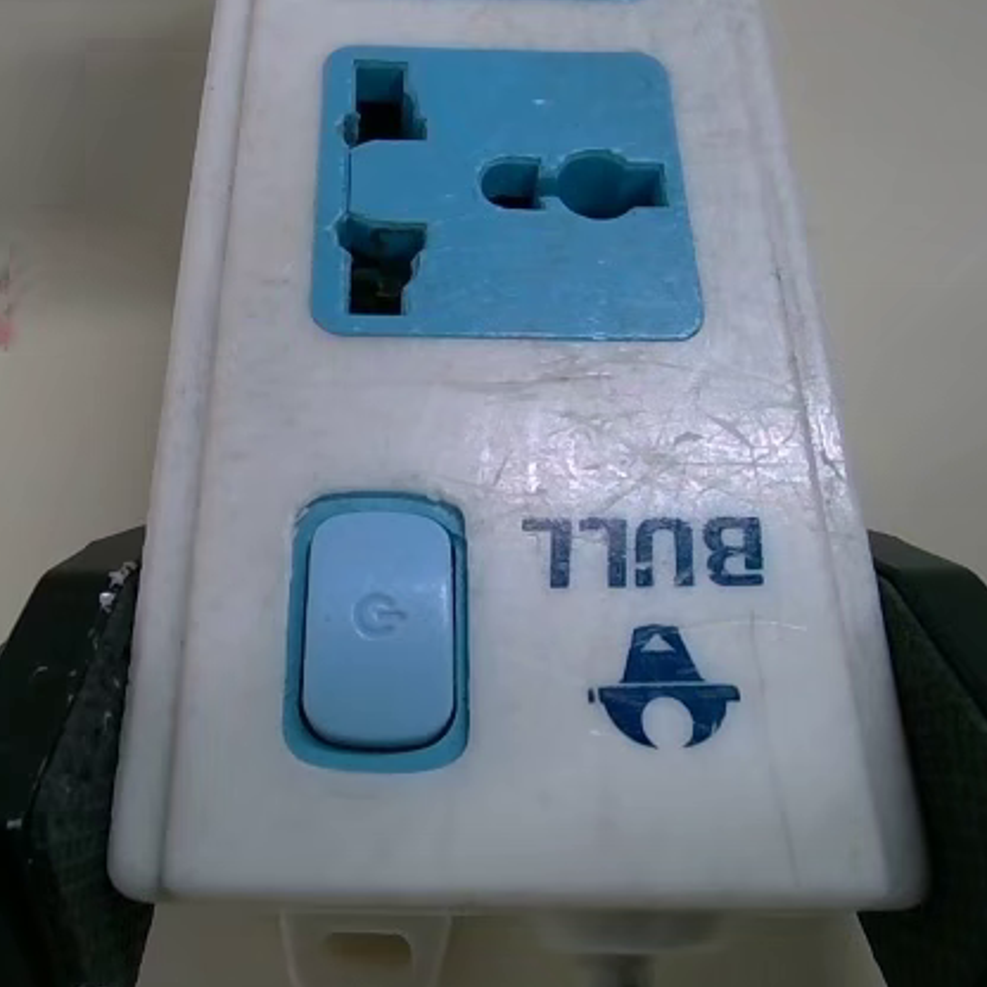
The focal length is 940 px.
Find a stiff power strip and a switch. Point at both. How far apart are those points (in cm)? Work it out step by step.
Stiff power strip: at (508, 622), depth ≈ 7.0 cm
Switch: at (380, 634), depth ≈ 6.9 cm
Offset across the image ≈ 1.0 cm
Depth offset = 7.0 - 6.9 = 0.1 cm
Distance = sqrt(offset across the image^2 + depth offset^2) = sqrt(1.0^2 + 0.1^2) = 1.0 cm
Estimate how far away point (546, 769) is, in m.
0.066
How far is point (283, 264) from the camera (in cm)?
8.2
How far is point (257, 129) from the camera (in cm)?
8.7
